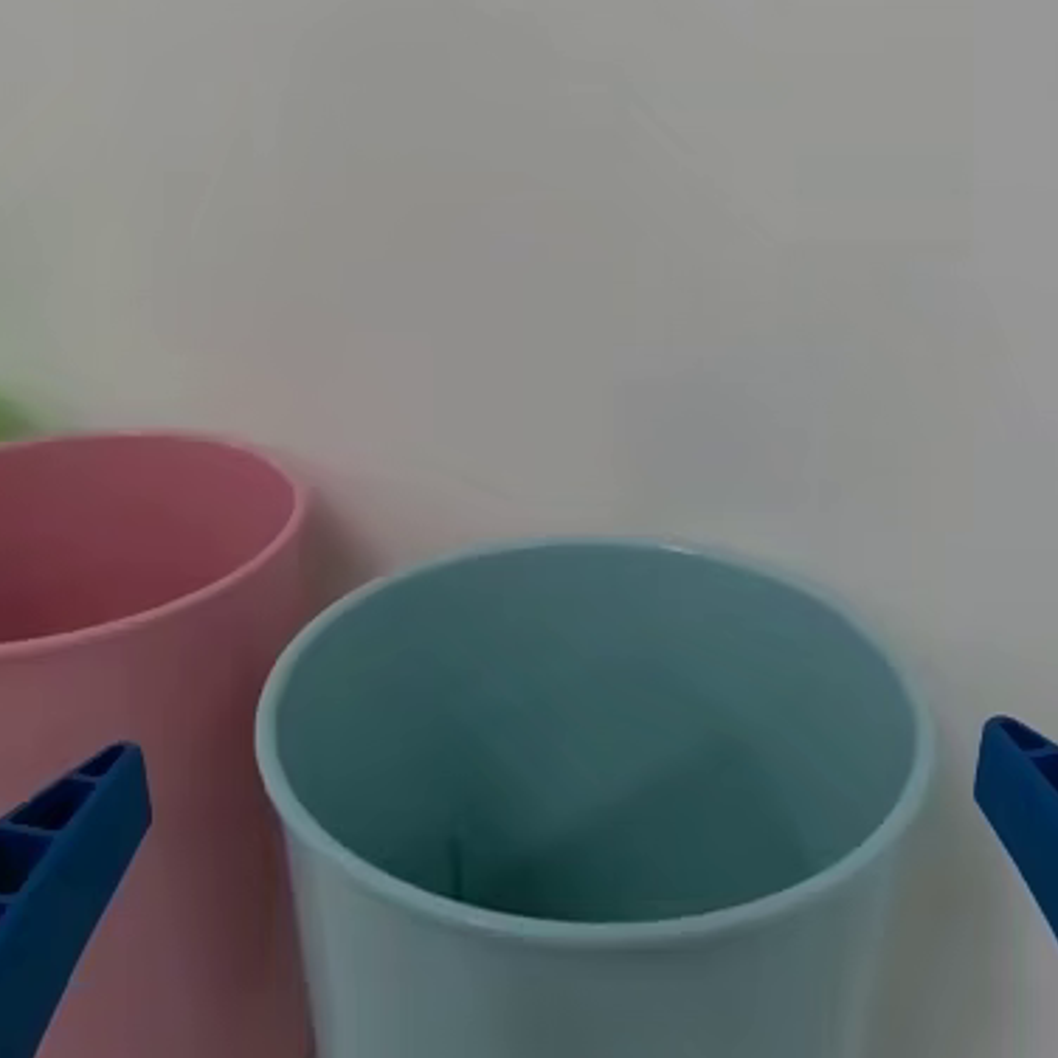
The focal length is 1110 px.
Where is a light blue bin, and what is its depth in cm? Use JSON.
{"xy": [547, 1056], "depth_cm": 22.3}
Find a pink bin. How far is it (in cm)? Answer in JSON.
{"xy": [21, 614], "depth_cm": 43.8}
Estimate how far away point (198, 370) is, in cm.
44.4
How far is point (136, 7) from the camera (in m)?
0.402
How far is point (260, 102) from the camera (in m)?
0.386
